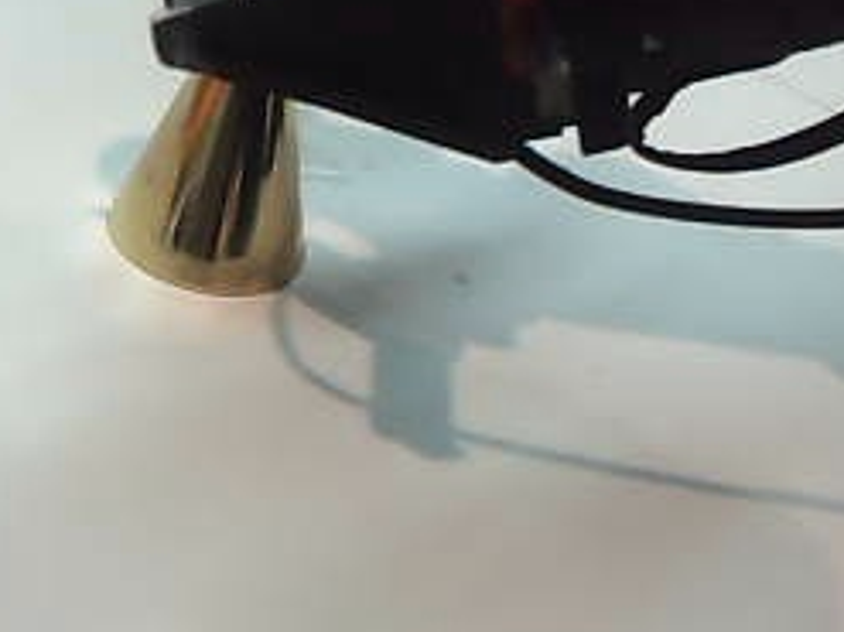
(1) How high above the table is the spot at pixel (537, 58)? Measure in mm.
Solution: 86 mm
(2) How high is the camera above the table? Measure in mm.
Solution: 217 mm
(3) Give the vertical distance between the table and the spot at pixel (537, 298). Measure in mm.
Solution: 0 mm
